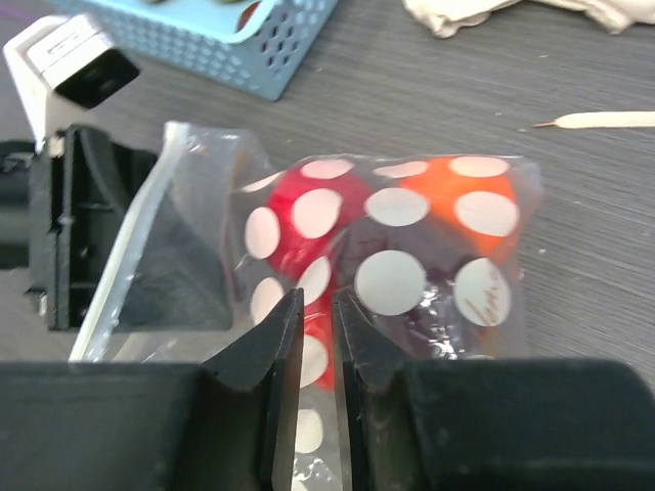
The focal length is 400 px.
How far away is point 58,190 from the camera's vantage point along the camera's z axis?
0.195 m

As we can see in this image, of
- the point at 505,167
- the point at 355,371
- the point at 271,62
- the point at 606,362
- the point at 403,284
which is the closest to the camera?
the point at 606,362

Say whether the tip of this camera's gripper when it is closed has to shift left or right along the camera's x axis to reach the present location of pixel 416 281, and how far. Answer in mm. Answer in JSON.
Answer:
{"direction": "right", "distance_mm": 42}

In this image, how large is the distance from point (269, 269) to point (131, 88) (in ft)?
0.964

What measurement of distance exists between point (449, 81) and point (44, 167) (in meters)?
0.281

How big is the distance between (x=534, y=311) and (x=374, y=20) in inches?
10.69

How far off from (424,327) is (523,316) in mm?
127

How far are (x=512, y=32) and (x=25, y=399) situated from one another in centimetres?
37.7

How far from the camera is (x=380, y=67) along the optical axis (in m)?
0.334

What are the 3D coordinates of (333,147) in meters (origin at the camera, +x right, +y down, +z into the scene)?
(0.009, -0.082, 0.324)

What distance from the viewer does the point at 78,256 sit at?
0.192 meters

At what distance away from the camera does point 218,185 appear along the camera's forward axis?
0.234 meters

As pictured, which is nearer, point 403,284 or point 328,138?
point 403,284

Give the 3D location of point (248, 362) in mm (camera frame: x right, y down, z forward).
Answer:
(-15, 23, 81)

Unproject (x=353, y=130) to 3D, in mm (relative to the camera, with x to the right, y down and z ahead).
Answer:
(25, -96, 323)

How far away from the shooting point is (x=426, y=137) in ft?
1.006

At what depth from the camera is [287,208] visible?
0.708 feet

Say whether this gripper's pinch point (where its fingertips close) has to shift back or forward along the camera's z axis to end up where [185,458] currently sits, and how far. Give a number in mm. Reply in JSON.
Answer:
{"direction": "back", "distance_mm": 112}

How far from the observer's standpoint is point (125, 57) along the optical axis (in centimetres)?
21.7

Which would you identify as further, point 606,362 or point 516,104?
point 516,104

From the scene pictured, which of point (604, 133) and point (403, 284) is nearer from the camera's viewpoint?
point (403, 284)

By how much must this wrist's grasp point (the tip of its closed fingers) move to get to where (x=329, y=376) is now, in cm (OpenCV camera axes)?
(0.5, 3.9, 3.0)

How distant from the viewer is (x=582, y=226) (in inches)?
10.35

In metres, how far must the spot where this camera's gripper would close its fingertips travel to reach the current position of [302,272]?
0.050

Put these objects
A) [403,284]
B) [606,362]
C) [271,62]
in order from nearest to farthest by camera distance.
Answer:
[606,362]
[403,284]
[271,62]

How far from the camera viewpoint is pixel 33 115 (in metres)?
0.197

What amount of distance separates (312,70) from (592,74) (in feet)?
0.705
